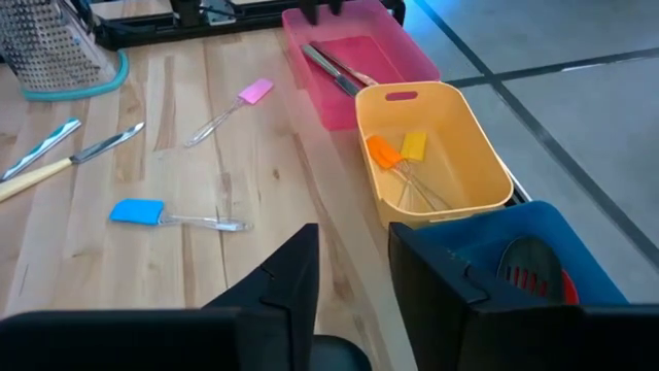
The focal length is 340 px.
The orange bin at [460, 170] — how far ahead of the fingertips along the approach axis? The orange bin at [460, 170] is 0.330 m ahead.
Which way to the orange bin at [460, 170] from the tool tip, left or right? From what I can see, right.
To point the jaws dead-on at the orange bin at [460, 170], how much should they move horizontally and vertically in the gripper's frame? The gripper should go 0.167 m to the right and 0.085 m down.
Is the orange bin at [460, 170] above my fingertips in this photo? Yes.
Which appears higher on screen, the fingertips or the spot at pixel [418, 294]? In the picture, the fingertips appear higher than the spot at pixel [418, 294].
